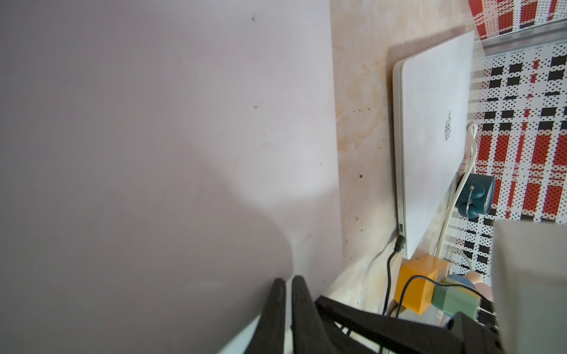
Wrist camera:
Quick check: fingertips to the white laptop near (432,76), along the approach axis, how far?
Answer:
Roughly 162mm.
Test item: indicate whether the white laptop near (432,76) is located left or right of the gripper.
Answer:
Right.
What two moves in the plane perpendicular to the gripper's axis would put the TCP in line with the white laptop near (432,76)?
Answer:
Right: 151mm / up: 81mm.
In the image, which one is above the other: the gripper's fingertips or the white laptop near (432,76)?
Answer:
The white laptop near (432,76).
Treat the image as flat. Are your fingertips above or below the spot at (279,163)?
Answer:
Below.
